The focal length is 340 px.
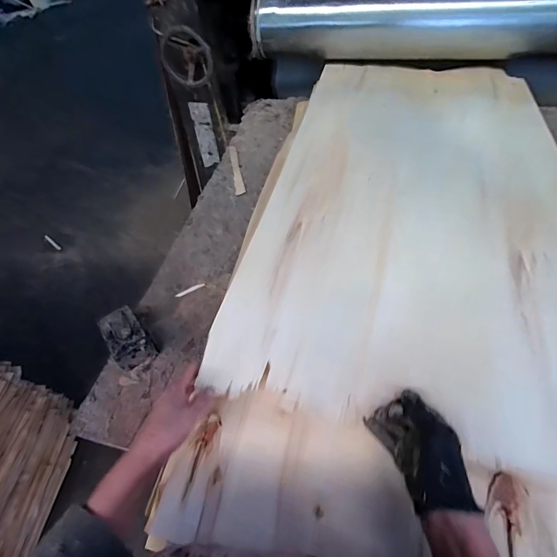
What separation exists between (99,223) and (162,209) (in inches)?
14.11

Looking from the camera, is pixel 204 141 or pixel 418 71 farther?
pixel 204 141

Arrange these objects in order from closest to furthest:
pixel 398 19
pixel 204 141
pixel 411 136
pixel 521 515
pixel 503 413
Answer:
pixel 521 515 → pixel 503 413 → pixel 411 136 → pixel 398 19 → pixel 204 141

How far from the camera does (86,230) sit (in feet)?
6.215

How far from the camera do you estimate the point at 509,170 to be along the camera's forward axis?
2.407 feet

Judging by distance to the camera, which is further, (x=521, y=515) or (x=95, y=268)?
(x=95, y=268)

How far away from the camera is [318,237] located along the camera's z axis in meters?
0.642

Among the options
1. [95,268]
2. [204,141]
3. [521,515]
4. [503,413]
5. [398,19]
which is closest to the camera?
[521,515]

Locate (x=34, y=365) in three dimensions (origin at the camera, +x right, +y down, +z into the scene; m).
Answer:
(-1.250, 0.445, 1.703)

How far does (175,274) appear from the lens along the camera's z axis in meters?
0.785

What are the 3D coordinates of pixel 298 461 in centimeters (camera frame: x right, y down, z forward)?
(2.7, 24.6, 45.6)

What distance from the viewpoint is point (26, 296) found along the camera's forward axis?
169.9cm

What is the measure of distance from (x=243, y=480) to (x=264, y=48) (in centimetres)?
122.1

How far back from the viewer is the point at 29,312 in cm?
170.6

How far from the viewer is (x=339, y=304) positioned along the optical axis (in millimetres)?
534

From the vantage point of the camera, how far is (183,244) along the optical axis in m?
0.851

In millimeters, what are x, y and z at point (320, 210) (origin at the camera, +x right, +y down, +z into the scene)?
(86, -139, 691)

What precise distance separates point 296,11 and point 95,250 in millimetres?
1538

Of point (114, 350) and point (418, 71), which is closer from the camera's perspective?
point (114, 350)

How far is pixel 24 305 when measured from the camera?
169.4 centimetres

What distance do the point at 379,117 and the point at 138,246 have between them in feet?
5.114

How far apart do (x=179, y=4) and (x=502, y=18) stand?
89.6 cm

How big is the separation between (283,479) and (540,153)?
33.53 inches
